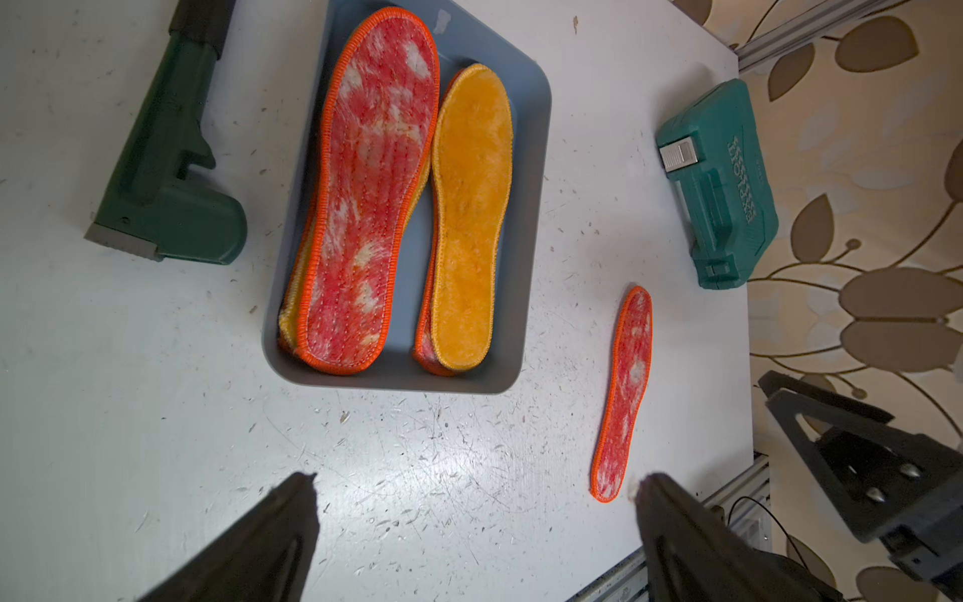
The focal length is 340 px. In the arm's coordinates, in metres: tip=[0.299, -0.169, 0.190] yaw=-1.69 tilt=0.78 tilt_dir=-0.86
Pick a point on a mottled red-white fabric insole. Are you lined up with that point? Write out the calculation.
Mottled red-white fabric insole: at (633, 333)
Spot straight below the gripper: (343, 391)
Gap right in the picture ≈ 0.337 m
Gap up in the picture ≈ 0.037 m
Picture right, in the arm's axes = (cos(yaw), sin(yaw)) = (cos(-1.69), sin(-1.69)) = (-0.119, -0.993)
Picture up, in the arm's axes = (-sin(yaw), cos(yaw)) = (0.993, -0.119)
Move = gap right * picture right + gap up * picture up = 0.337 * (-0.119, -0.993) + 0.037 * (0.993, -0.119) = (-0.003, -0.339) m
New position = tip + move = (0.299, -0.169) + (-0.003, -0.339) = (0.296, -0.508) m
Distance to move = sqrt((-0.003)^2 + (-0.339)^2) = 0.339 m
Lined up (within 0.02 m)? 0.339 >= 0.02, so no
